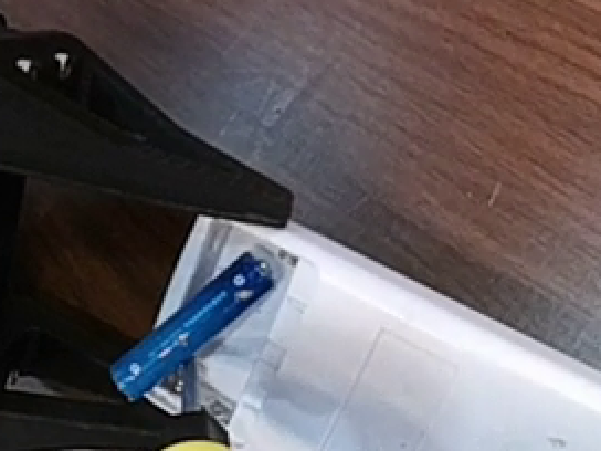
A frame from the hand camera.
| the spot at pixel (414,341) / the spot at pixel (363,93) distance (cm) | 8.4 |
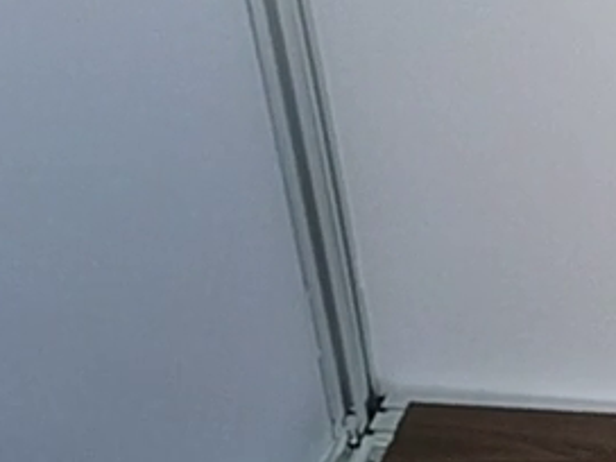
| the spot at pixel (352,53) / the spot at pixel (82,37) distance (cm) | 21.8 |
